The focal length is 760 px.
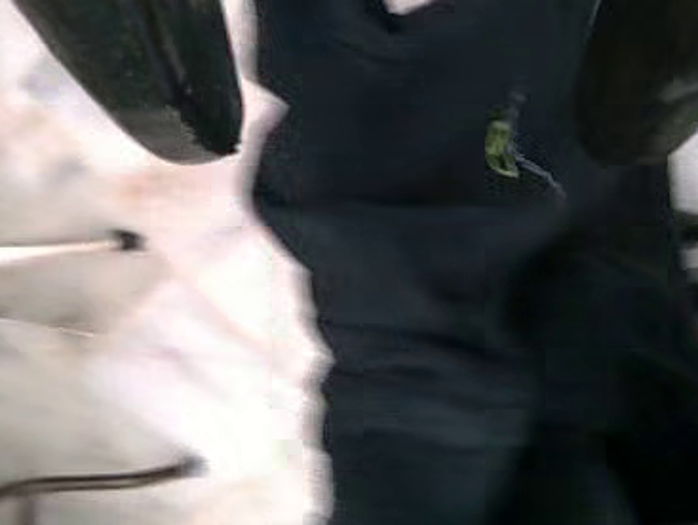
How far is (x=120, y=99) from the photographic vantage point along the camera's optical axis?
0.254 feet

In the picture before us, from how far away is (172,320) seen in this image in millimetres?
1035

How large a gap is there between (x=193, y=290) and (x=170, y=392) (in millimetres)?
163

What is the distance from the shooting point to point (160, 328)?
1.043 metres

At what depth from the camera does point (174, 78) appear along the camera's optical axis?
7.3 cm

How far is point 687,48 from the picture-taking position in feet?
0.236

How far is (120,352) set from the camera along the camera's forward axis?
107.0 cm

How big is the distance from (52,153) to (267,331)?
0.370m

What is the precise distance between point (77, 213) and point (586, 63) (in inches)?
39.39

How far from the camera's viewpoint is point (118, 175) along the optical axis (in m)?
0.984

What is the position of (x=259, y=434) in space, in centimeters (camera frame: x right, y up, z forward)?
(-12.3, -23.8, 107.1)

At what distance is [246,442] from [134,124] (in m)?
1.036

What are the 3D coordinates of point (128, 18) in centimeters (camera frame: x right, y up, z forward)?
(-1.9, 2.1, 6.4)

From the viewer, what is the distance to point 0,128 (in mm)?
1004

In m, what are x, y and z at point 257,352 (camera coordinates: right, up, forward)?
(-0.122, -0.120, 1.028)

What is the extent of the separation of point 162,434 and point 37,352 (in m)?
0.216

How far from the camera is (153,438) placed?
110.9 cm
